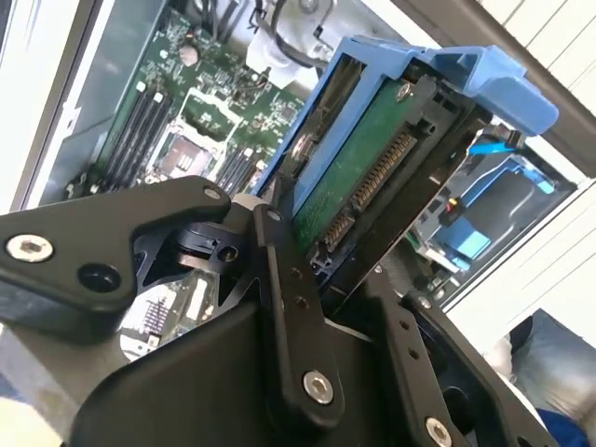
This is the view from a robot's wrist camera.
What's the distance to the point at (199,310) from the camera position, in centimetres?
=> 48.7 cm
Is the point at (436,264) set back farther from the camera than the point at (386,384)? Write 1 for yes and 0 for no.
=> 1
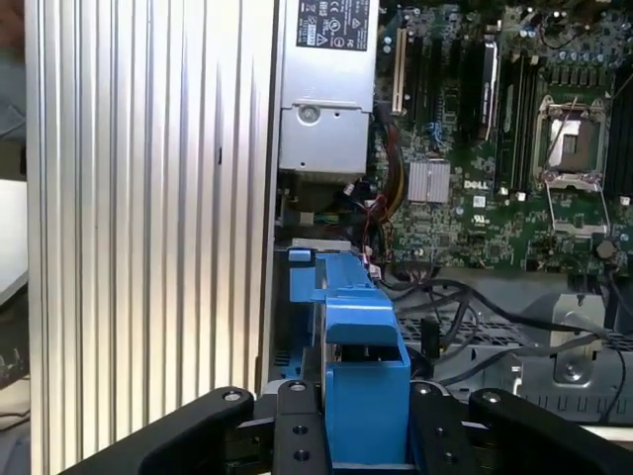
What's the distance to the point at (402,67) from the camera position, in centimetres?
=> 40.4 cm
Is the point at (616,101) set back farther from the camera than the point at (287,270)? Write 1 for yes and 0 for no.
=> 1
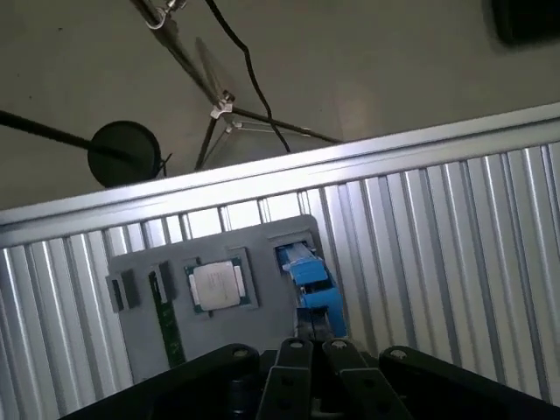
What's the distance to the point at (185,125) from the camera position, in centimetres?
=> 115.8 cm
